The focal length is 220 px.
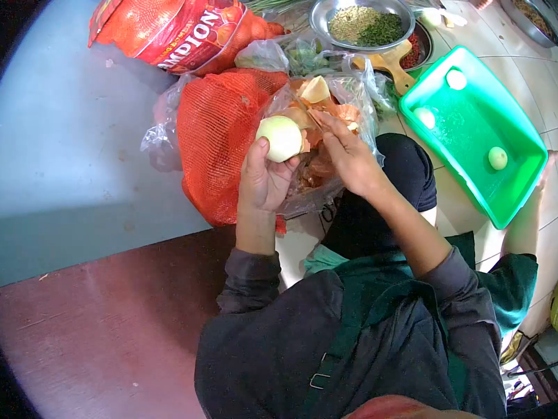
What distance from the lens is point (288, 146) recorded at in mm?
270

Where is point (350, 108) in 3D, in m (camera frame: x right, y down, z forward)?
(0.110, -0.164, 0.305)

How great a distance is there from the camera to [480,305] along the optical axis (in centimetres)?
16.2

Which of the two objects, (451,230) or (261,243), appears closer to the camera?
(261,243)

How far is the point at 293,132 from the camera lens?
0.268 meters

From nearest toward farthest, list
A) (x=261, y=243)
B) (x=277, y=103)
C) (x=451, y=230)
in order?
(x=261, y=243)
(x=277, y=103)
(x=451, y=230)

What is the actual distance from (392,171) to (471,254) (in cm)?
35.8

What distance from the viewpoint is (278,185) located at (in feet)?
1.017

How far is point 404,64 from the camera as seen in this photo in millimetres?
422

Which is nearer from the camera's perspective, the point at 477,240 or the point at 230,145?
the point at 230,145

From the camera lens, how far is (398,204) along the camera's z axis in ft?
0.792

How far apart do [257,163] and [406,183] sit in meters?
0.290

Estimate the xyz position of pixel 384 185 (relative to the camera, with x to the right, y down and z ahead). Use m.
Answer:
(0.133, -0.031, 0.248)

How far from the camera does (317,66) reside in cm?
44.8

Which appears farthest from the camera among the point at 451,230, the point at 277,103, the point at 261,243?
the point at 451,230

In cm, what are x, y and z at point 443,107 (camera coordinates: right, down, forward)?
(43.6, -28.6, 40.1)

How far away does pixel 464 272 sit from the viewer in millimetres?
200

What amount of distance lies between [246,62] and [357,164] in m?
0.404

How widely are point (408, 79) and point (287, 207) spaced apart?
0.422 m

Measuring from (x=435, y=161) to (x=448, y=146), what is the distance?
5.8 centimetres

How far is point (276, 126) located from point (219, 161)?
14.1 cm

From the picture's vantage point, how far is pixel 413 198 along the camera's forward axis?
352mm

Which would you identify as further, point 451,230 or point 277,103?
point 451,230
